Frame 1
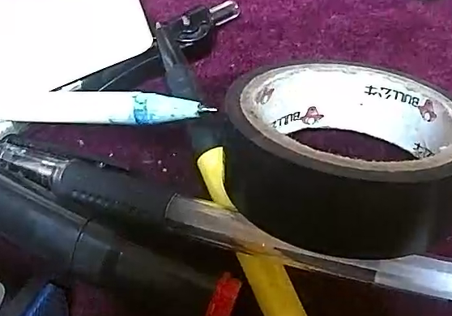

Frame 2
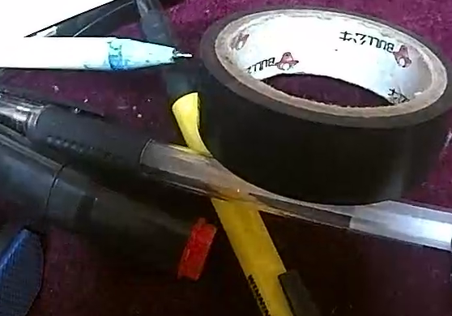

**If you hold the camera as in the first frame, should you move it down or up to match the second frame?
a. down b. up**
a

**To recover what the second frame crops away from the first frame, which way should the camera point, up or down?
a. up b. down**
a

